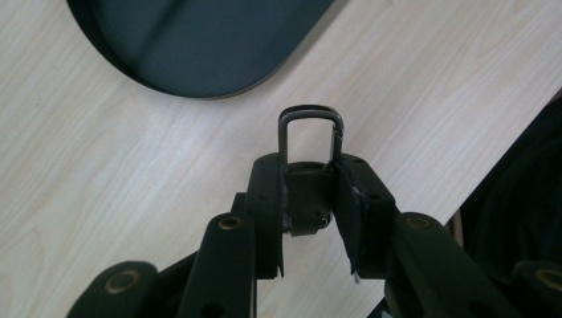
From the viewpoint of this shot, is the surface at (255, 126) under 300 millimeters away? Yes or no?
Yes
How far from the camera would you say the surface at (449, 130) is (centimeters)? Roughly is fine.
Approx. 23 centimeters
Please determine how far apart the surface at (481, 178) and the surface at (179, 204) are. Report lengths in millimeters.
Approx. 240 millimeters
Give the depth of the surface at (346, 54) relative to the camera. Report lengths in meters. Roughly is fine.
Approx. 0.21 meters
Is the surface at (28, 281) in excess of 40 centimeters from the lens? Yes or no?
No
